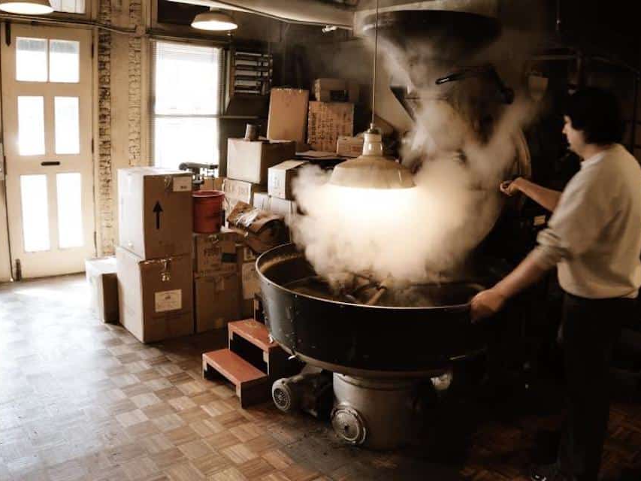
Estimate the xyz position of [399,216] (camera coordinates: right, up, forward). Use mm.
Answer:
(455, 141, 3412)

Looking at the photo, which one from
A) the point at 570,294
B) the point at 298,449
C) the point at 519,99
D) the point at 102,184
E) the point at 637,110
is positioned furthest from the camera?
the point at 102,184

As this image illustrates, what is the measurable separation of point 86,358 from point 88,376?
30cm

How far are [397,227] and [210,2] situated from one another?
5.59 ft

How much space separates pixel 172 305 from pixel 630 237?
307 centimetres

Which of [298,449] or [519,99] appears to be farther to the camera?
[519,99]

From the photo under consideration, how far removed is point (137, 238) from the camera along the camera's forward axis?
13.9ft

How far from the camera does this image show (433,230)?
3378 millimetres

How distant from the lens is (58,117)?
224 inches

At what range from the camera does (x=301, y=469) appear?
2803 millimetres

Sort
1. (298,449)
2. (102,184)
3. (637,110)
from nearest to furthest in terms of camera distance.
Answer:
1. (298,449)
2. (637,110)
3. (102,184)

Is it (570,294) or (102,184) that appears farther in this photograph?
(102,184)

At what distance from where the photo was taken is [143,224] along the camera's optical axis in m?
4.14

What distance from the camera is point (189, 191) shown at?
433 centimetres

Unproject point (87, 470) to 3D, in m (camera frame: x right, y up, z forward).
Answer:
(-1.07, -1.06, 2.73)

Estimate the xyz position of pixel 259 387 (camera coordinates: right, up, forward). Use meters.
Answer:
(-0.35, -0.85, 3.44)

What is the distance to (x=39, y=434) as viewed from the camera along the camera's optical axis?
9.92 feet

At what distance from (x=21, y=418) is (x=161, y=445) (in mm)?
847

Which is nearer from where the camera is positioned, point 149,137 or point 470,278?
point 470,278

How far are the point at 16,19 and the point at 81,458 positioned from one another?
412 centimetres

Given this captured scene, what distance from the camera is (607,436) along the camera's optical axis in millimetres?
3145

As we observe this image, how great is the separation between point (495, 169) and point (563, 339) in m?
1.20

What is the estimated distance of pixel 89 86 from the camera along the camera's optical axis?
577 centimetres
